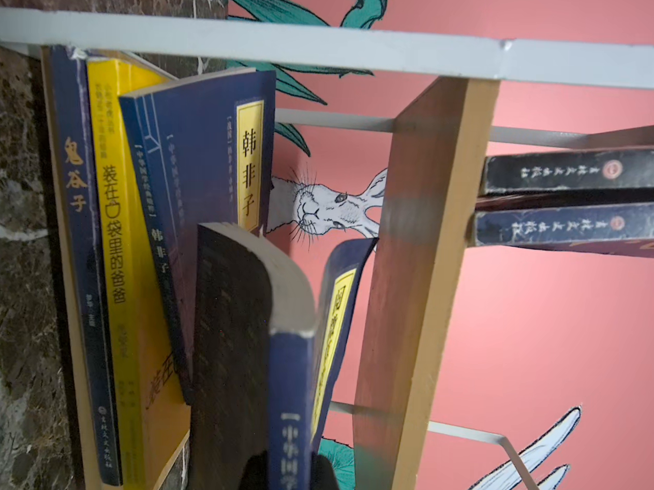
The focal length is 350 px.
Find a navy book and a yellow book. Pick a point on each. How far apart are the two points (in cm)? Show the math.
Navy book: pixel (68, 106), depth ≈ 14.2 cm
Yellow book: pixel (154, 414), depth ≈ 19.8 cm
Offset in the image plane ≈ 14.0 cm
Depth offset = 19.8 - 14.2 = 5.6 cm
Straight-line distance = √(offset in the image plane² + depth offset²) = √(14.0² + 5.6²) = 15.1 cm
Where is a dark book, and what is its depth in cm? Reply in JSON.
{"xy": [637, 168], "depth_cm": 12.3}
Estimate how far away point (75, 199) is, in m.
0.153
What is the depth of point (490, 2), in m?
0.399
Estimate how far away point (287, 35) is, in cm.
12.8
